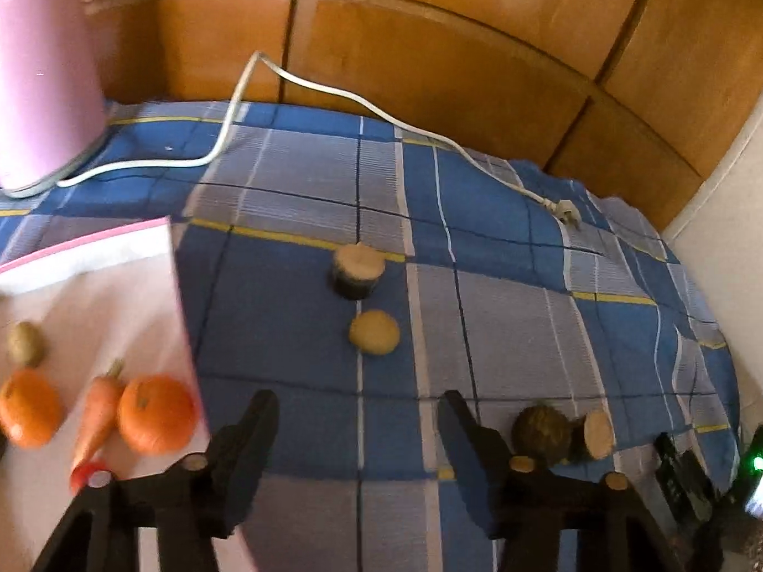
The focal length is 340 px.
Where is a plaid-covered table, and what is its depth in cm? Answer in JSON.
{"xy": [305, 275], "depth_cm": 22.9}
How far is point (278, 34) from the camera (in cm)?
28.8
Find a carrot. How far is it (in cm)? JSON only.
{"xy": [97, 416], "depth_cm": 12.6}
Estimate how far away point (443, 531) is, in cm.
15.3
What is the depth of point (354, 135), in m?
0.331
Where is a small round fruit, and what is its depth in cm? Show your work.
Pixel: (374, 331)
Opposite edges: (356, 316), (394, 350)
Size in pixels = √((394 − 356)² + (350 − 316)²) = 51 px
Real size ≈ 3.0 cm
Depth = focal length × real size / size in pixels = 340 × 3.0 / 51 = 20.0 cm
